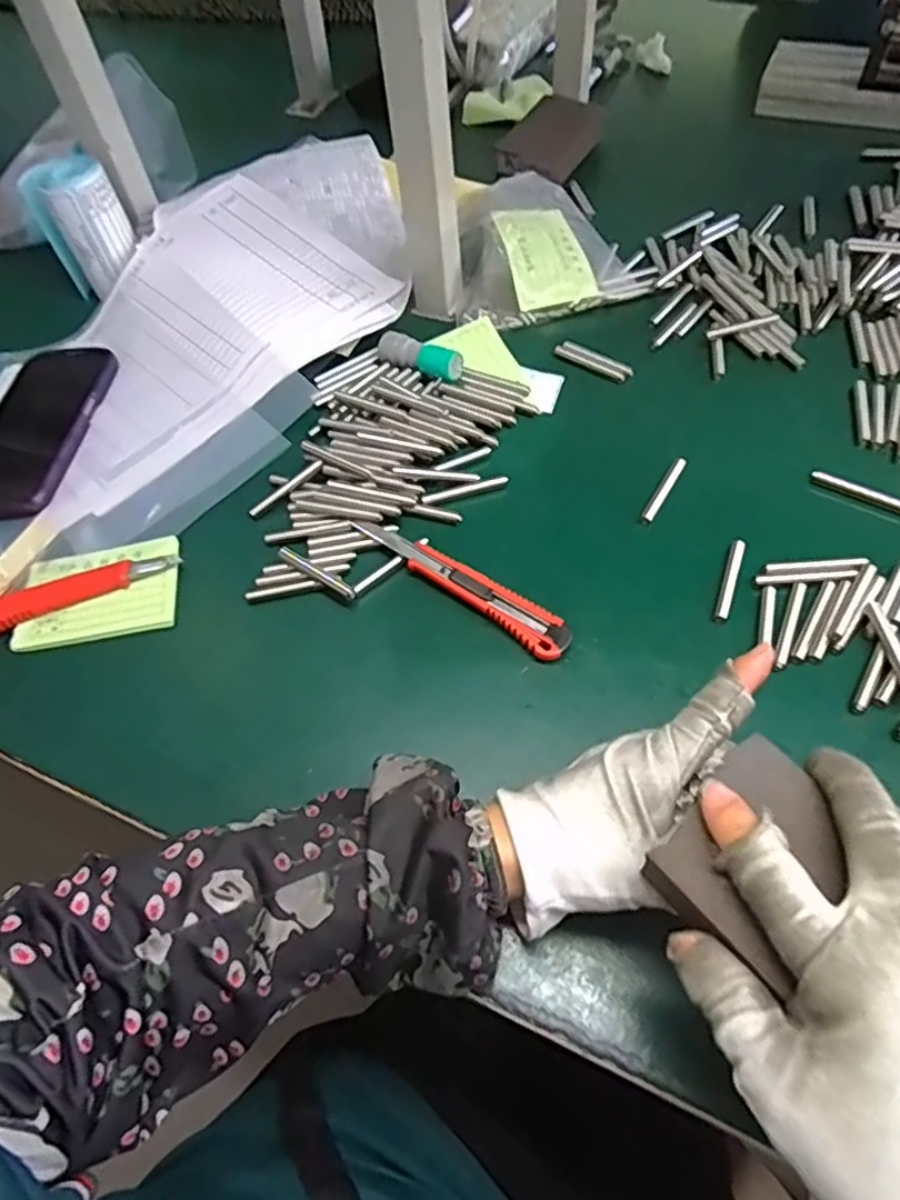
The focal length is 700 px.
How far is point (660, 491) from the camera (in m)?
0.45
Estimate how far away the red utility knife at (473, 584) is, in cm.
42.2
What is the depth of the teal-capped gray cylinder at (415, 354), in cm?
52.5
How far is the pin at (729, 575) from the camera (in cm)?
40.9
